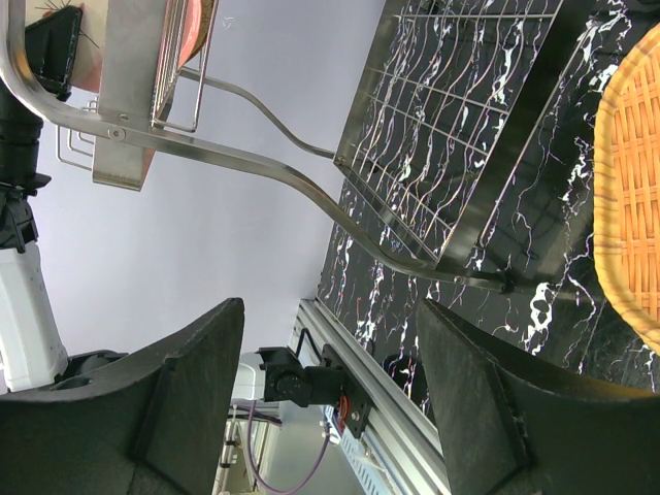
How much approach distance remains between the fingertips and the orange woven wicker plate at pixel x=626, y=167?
12.3 centimetres
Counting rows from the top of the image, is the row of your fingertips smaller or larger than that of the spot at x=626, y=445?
smaller
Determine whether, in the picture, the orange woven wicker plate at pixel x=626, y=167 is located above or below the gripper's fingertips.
above
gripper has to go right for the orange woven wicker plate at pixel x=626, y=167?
yes
